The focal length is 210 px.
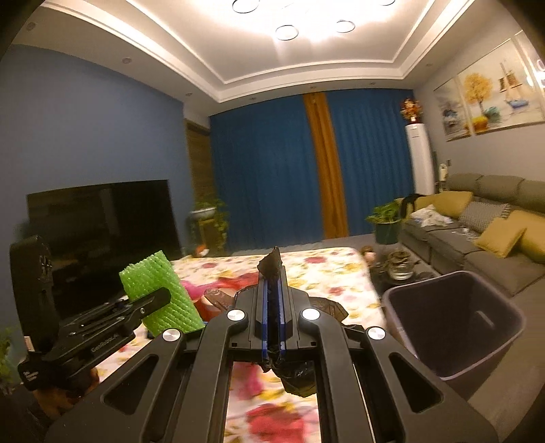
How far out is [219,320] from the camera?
74 mm

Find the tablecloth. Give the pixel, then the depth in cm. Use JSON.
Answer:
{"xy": [327, 269], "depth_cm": 63.0}

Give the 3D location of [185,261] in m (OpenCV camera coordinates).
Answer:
(-0.403, 0.183, 0.928)

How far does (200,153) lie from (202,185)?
20.35 inches

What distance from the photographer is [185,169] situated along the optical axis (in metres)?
2.525

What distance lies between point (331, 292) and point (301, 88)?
10.442 ft

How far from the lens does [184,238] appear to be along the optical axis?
7.589ft

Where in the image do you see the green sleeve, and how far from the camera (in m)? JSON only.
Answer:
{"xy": [152, 274], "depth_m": 0.180}

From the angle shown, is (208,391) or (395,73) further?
(395,73)

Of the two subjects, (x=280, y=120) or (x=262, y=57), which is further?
(x=280, y=120)

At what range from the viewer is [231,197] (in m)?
3.438

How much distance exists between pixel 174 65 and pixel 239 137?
5.807 feet

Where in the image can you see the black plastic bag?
[296,375]

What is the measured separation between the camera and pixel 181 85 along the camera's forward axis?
1.973 metres

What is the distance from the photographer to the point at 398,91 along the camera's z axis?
258.0 centimetres

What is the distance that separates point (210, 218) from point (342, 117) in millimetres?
2493

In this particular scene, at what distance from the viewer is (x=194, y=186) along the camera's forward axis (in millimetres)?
2764

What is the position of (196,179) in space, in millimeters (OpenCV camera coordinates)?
(-1069, -632, 2853)

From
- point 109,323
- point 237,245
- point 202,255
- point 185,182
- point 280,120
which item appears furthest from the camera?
point 237,245

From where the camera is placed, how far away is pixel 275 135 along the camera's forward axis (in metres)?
3.150

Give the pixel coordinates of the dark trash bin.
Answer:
(453, 327)
